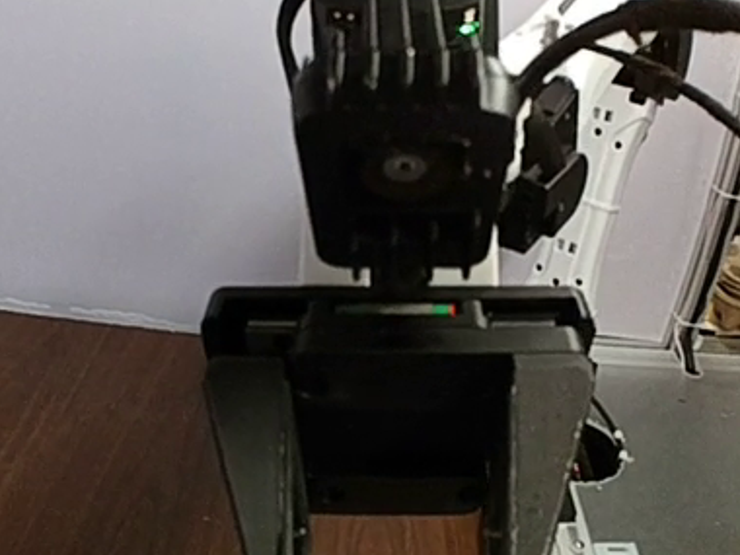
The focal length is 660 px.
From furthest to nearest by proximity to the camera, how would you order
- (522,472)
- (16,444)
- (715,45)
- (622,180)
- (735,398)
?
(735,398), (715,45), (16,444), (622,180), (522,472)

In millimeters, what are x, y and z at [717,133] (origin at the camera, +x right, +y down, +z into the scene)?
(397, -163, 666)

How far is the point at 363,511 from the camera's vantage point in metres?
0.184

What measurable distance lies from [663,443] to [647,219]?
0.847 feet

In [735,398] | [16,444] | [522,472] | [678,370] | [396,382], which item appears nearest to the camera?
[522,472]

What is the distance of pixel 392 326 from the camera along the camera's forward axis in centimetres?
16.1

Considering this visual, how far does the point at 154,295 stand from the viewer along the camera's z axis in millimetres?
758

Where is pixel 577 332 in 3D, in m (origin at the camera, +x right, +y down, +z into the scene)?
(0.053, 0.014, 0.163)

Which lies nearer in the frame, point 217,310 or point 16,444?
point 217,310

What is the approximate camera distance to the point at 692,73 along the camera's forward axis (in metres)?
0.631

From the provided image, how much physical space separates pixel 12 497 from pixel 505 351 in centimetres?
48.7

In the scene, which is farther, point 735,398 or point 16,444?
point 735,398

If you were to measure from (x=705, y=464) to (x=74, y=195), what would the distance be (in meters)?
0.748

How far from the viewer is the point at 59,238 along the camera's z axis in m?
0.733

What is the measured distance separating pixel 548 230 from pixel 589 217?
215mm

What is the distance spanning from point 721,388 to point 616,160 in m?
0.406

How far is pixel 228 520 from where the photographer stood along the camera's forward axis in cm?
49.0

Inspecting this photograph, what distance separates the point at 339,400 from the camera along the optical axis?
16.1 cm

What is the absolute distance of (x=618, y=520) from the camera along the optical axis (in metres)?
0.515

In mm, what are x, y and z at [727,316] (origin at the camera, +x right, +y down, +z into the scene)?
(495, 54, 818)

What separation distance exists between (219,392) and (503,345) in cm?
6.7

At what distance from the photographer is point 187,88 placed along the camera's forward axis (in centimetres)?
65.3
